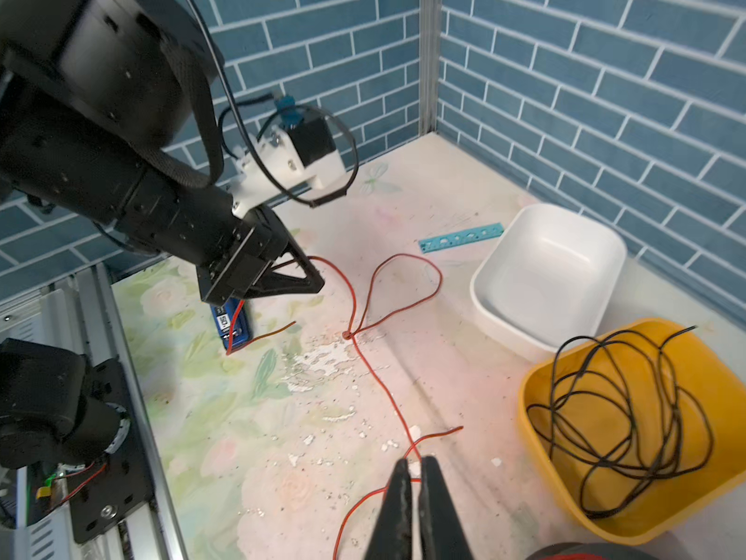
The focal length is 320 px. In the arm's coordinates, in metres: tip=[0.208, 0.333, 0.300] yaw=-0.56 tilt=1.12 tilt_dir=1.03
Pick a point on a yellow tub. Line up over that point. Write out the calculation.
Yellow tub: at (744, 450)
Where the gripper would land: (415, 527)
Error right in the picture ≈ 0.357 m
Error up in the picture ≈ 0.061 m
Picture right, in the arm's axes = (cos(yaw), sin(yaw)) = (cos(-0.56), sin(-0.56)) = (0.847, -0.531)
Picture up, in the arm's axes = (-sin(yaw), cos(yaw)) = (0.531, 0.847)
Move = error right · picture right + error up · picture up = 0.357 · (0.847, -0.531) + 0.061 · (0.531, 0.847) = (0.335, -0.138) m
New position = tip + move = (0.208, 0.333) + (0.335, -0.138) = (0.543, 0.195) m
Distance to move = √(0.335² + (-0.138)²) = 0.362 m
Lined up before moving (within 0.02 m)? 0.362 ≥ 0.02, so no
